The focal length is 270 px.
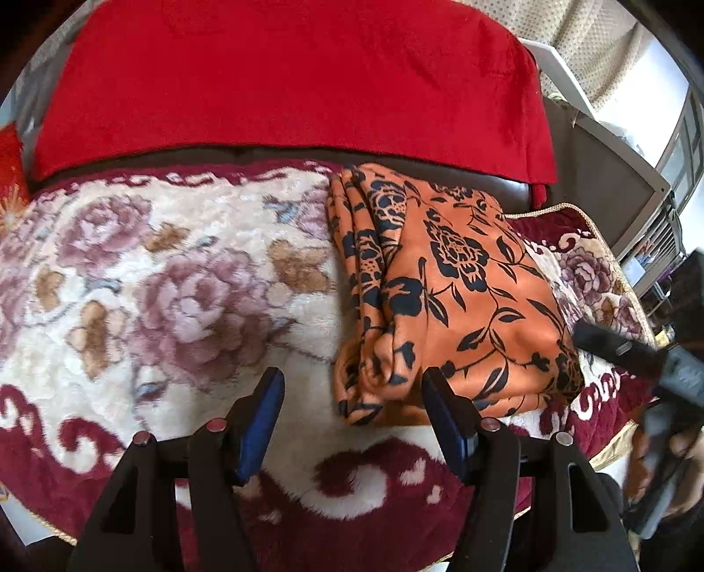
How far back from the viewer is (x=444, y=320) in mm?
155

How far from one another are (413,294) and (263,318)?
0.104 m

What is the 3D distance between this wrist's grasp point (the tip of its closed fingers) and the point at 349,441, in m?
0.048

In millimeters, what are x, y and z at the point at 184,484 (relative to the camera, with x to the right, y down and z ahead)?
(-97, 108, 109)

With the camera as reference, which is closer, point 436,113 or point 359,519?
point 359,519

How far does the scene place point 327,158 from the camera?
0.384 meters

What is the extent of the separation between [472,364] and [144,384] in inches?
8.37

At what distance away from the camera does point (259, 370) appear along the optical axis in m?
0.162

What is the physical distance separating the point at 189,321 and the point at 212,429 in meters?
0.130

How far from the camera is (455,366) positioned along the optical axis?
5.65 inches

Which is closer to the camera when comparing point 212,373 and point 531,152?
point 212,373

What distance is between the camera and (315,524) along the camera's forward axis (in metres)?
0.111

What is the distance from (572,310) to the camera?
326 millimetres

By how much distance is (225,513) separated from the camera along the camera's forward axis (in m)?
0.042

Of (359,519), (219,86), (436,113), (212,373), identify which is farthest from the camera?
(436,113)

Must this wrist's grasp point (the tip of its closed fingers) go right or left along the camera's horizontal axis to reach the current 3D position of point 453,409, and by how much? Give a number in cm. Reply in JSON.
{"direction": "right", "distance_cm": 3.6}

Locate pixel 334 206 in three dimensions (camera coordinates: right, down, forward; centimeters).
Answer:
(-1.5, -9.0, 24.5)

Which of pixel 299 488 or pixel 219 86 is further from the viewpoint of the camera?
pixel 219 86

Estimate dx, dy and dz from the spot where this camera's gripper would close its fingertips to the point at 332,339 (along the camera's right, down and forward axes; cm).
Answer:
(-1.1, -0.9, 4.9)

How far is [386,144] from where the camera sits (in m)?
0.387

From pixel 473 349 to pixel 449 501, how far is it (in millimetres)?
102

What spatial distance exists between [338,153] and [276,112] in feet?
0.399

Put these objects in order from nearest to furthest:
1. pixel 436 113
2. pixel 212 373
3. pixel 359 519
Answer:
pixel 359 519
pixel 212 373
pixel 436 113

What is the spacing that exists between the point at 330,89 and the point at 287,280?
0.337 m

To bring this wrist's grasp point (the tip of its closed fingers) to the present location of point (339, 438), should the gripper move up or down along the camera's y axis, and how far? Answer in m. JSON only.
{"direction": "down", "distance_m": 0.045}

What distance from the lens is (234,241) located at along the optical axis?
0.228m

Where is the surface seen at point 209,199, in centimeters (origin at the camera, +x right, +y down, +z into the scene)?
(-15.9, -11.5, 26.2)
